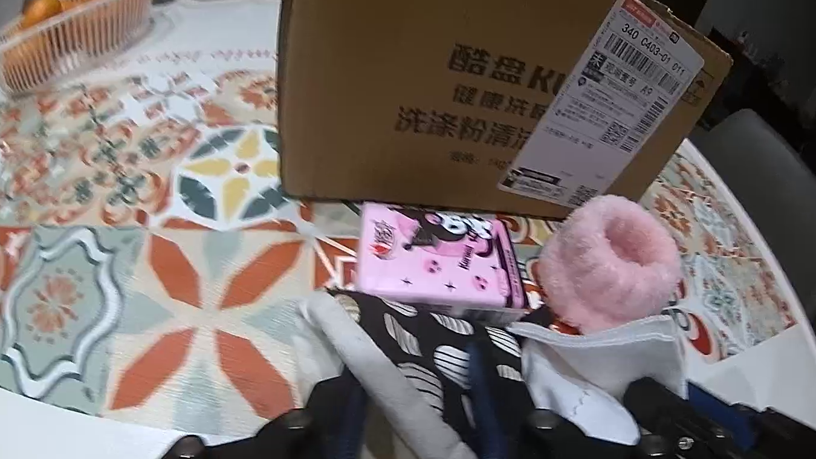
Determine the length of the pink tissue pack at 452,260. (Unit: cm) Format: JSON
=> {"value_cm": 6.9}
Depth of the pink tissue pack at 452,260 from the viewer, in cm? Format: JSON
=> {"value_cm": 15.2}
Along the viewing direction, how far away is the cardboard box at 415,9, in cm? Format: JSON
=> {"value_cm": 11.7}
